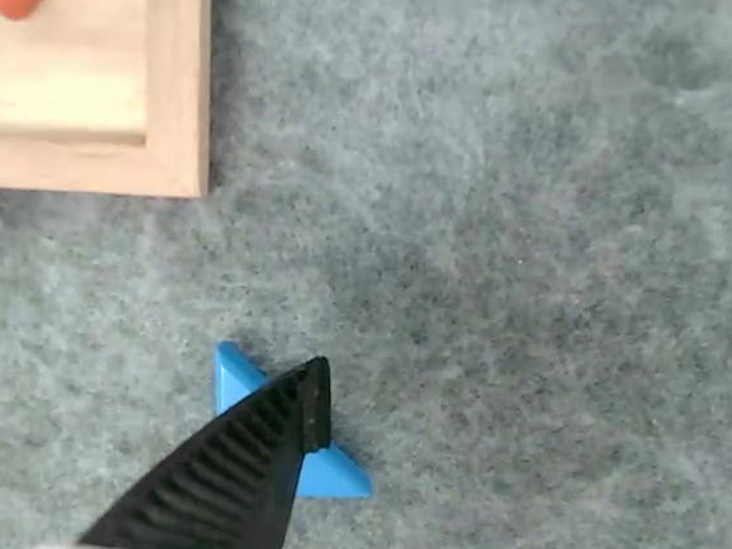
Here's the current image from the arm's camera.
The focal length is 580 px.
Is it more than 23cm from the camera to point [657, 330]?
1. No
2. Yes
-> 1
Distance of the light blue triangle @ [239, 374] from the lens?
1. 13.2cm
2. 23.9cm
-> 1
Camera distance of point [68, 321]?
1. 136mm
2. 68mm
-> 1
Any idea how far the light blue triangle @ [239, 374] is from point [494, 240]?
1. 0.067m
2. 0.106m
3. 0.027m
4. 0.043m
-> 1
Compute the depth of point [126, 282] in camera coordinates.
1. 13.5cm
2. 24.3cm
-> 1
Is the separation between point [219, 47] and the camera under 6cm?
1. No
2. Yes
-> 1
